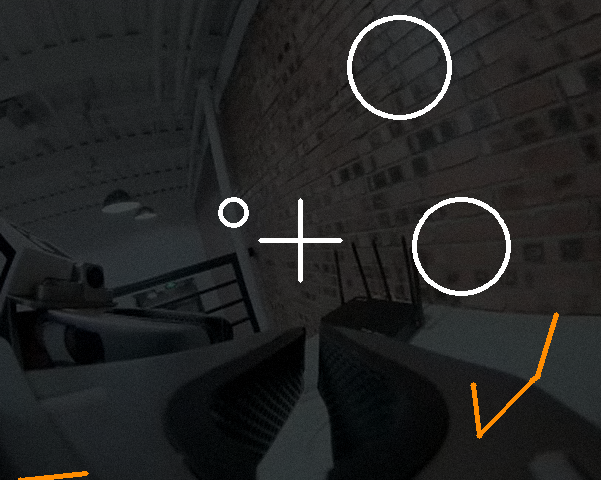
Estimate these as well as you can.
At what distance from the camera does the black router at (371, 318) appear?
roughly 0.548 meters
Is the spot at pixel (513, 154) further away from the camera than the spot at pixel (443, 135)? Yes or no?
no
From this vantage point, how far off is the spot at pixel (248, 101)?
roughly 1.235 meters
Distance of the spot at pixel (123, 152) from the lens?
roughly 2.558 meters
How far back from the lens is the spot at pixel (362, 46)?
roughly 0.499 meters
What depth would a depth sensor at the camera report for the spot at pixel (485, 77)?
roughly 0.294 meters
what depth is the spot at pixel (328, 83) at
roughly 0.663 meters
